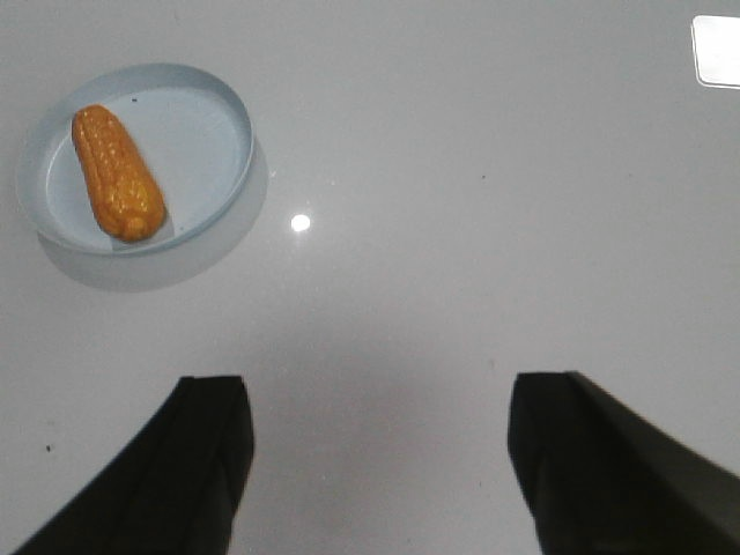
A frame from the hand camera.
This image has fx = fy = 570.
depth from camera for the corn
Roughly is fine.
Answer: 40 centimetres.
depth from camera for the plate
Roughly is fine.
Answer: 48 centimetres.
Quick check: the corn wider than 3 centimetres?
Answer: Yes.
Estimate how far the corn at (127, 201) lies from the plate at (186, 120) in the physical scene. Roughly is fine.
Answer: 11 centimetres.
